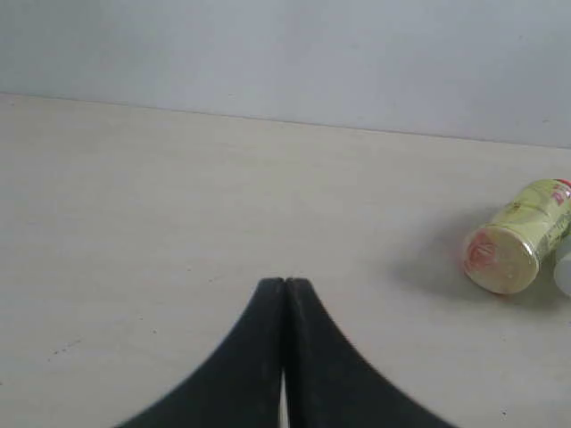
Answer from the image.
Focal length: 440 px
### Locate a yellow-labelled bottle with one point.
(517, 251)

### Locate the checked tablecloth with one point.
Not found

